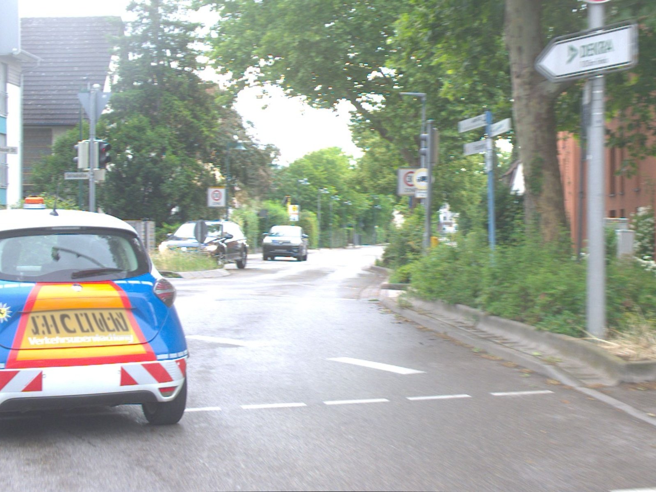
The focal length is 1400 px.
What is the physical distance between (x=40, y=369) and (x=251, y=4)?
40835mm

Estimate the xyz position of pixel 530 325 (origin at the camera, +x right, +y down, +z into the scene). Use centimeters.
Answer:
(211, 83, 1465)

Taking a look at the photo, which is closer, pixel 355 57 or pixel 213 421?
pixel 213 421

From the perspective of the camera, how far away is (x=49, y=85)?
67126 mm

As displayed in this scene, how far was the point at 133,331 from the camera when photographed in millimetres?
8946

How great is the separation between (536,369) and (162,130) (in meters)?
50.5

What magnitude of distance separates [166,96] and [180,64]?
173 cm

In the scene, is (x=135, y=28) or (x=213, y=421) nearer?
(x=213, y=421)

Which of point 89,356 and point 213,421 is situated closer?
point 89,356

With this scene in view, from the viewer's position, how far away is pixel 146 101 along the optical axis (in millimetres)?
63566

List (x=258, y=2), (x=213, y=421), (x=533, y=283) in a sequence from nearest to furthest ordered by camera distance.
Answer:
1. (x=213, y=421)
2. (x=533, y=283)
3. (x=258, y=2)

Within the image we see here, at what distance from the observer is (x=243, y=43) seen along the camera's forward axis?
1797 inches

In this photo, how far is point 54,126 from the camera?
66.2 m

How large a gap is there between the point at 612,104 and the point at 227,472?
46.8ft

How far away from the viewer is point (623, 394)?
11.0m

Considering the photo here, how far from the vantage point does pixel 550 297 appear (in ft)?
47.2

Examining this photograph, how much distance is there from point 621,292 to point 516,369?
54.5 inches

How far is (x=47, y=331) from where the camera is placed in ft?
28.9

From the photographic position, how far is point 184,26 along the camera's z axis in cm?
6486

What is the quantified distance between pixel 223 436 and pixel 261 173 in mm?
55238

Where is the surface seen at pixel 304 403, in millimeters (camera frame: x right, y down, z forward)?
(-187, 1224, 11007)

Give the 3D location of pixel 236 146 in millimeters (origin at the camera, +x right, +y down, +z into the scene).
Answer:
(-4237, -4557, 64958)

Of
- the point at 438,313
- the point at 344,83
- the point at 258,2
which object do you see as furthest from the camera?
the point at 258,2
